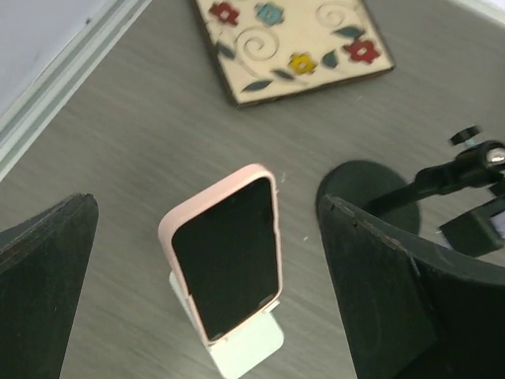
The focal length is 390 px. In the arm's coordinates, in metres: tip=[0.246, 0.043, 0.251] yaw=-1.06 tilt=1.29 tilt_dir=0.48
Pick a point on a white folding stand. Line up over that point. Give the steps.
White folding stand: at (236, 353)
Going straight down, the gripper lands at: (193, 240)
Error right in the image ≈ 0.053 m
Error up in the image ≈ -0.065 m
Image right, in the arm's axes = (cos(yaw), sin(yaw)) = (cos(-1.06), sin(-1.06)) = (0.489, -0.872)
Image up, in the arm's axes = (-sin(yaw), cos(yaw)) = (0.872, 0.489)
Move = error right * image right + error up * image up = 0.053 * (0.489, -0.872) + (-0.065) * (0.872, 0.489) = (-0.031, -0.078) m
Goal = tip + move = (0.246, 0.043) + (-0.031, -0.078) = (0.215, -0.035) m
Length of the move = sqrt((-0.031)^2 + (-0.078)^2) = 0.084 m
Already lined up (within 0.02 m)? 0.084 >= 0.02, so no
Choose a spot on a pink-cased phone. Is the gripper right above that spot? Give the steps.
Pink-cased phone: at (222, 189)
Going straight down, the gripper lands at: (193, 240)
Error right in the image ≈ 0.015 m
Error up in the image ≈ 0.025 m
Image right, in the arm's axes = (cos(yaw), sin(yaw)) = (cos(-1.06), sin(-1.06)) = (0.489, -0.872)
Image up, in the arm's axes = (-sin(yaw), cos(yaw)) = (0.872, 0.489)
Move = error right * image right + error up * image up = 0.015 * (0.489, -0.872) + 0.025 * (0.872, 0.489) = (0.029, -0.001) m
Goal = tip + move = (0.246, 0.043) + (0.029, -0.001) = (0.275, 0.042) m
Length of the move = sqrt(0.029^2 + (-0.001)^2) = 0.029 m
Lined up (within 0.02 m)? 0.029 >= 0.02, so no
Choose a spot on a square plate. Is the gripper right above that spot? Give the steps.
Square plate: at (288, 23)
Going straight down, the gripper lands at: (193, 240)
Error right in the image ≈ 0.124 m
Error up in the image ≈ 0.299 m
Image right, in the arm's axes = (cos(yaw), sin(yaw)) = (cos(-1.06), sin(-1.06)) = (0.489, -0.872)
Image up, in the arm's axes = (-sin(yaw), cos(yaw)) = (0.872, 0.489)
Move = error right * image right + error up * image up = 0.124 * (0.489, -0.872) + 0.299 * (0.872, 0.489) = (0.321, 0.038) m
Goal = tip + move = (0.246, 0.043) + (0.321, 0.038) = (0.567, 0.081) m
Length of the move = sqrt(0.321^2 + 0.038^2) = 0.323 m
Lined up (within 0.02 m)? 0.323 >= 0.02, so no
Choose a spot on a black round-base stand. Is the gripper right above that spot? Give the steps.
Black round-base stand: at (358, 181)
Going straight down, the gripper lands at: (193, 240)
Error right in the image ≈ 0.183 m
Error up in the image ≈ 0.096 m
Image right, in the arm's axes = (cos(yaw), sin(yaw)) = (cos(-1.06), sin(-1.06)) = (0.489, -0.872)
Image up, in the arm's axes = (-sin(yaw), cos(yaw)) = (0.872, 0.489)
Move = error right * image right + error up * image up = 0.183 * (0.489, -0.872) + 0.096 * (0.872, 0.489) = (0.173, -0.113) m
Goal = tip + move = (0.246, 0.043) + (0.173, -0.113) = (0.419, -0.070) m
Length of the move = sqrt(0.173^2 + (-0.113)^2) = 0.207 m
Lined up (within 0.02 m)? 0.207 >= 0.02, so no
